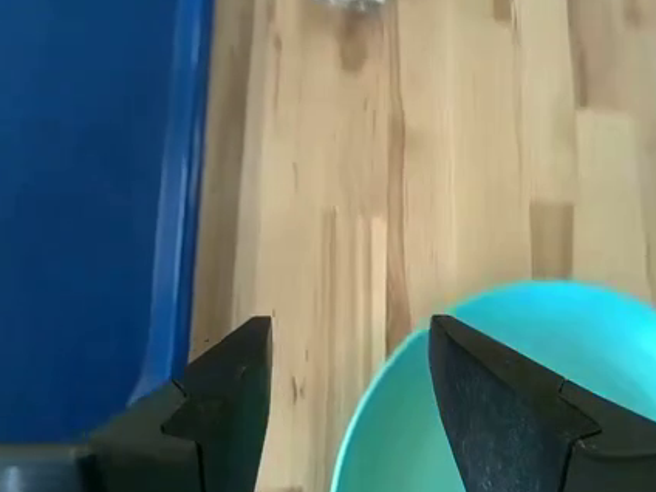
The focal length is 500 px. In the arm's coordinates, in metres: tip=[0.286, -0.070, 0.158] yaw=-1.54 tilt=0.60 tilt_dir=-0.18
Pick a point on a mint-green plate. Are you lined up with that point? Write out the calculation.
Mint-green plate: pixel (588, 331)
Where the gripper would land, going straight down: (287, 361)
Gap right in the picture: about 0.174 m
Gap up in the picture: about 0.017 m
Picture right, in the arm's axes = (cos(yaw), sin(yaw)) = (cos(-1.54), sin(-1.54)) = (0.031, -1.000)
Picture up, in the arm's axes = (-sin(yaw), cos(yaw)) = (1.000, 0.031)
Move = gap right * picture right + gap up * picture up = 0.174 * (0.031, -1.000) + 0.017 * (1.000, 0.031) = (0.022, -0.173) m
New position = tip + move = (0.286, -0.070) + (0.022, -0.173) = (0.308, -0.243) m
Length of the move = sqrt(0.022^2 + (-0.173)^2) = 0.174 m
Lined up (within 0.02 m)? 0.174 >= 0.02, so no
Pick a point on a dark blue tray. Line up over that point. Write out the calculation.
Dark blue tray: pixel (10, 81)
Where the gripper would land, going straight down: (287, 361)
Gap right in the picture: about -0.161 m
Gap up in the picture: about 0.155 m
Picture right, in the arm's axes = (cos(yaw), sin(yaw)) = (cos(-1.54), sin(-1.54)) = (0.031, -1.000)
Picture up, in the arm's axes = (-sin(yaw), cos(yaw)) = (1.000, 0.031)
Move = gap right * picture right + gap up * picture up = -0.161 * (0.031, -1.000) + 0.155 * (1.000, 0.031) = (0.150, 0.166) m
New position = tip + move = (0.286, -0.070) + (0.150, 0.166) = (0.436, 0.096) m
Length of the move = sqrt(0.150^2 + 0.166^2) = 0.224 m
Lined up to begin with (within 0.02 m)? 0.224 >= 0.02, so no
